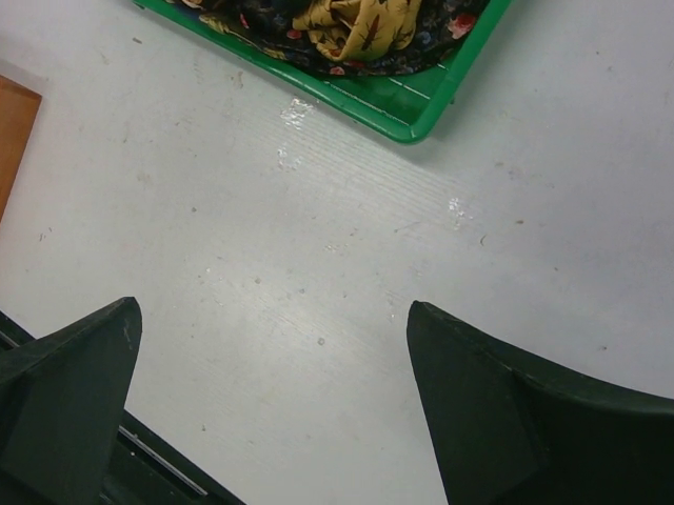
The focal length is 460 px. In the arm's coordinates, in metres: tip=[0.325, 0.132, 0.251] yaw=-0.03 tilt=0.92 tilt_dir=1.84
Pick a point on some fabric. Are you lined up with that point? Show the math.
Fabric: at (355, 36)
Where the gripper would land, going straight down: (384, 272)
Error right in the image ≈ -0.010 m
Error up in the image ≈ 0.168 m
Image right, in the arm's axes = (cos(yaw), sin(yaw)) = (cos(-0.03), sin(-0.03)) = (1.000, -0.030)
Image up, in the arm's axes = (-sin(yaw), cos(yaw)) = (0.030, 1.000)
Move = error right * image right + error up * image up = -0.010 * (1.000, -0.030) + 0.168 * (0.030, 1.000) = (-0.005, 0.168) m
Goal = tip + move = (0.325, 0.132) + (-0.005, 0.168) = (0.320, 0.300) m
Distance to move = sqrt((-0.005)^2 + 0.168^2) = 0.168 m
Lined up (within 0.02 m)? 0.168 >= 0.02, so no
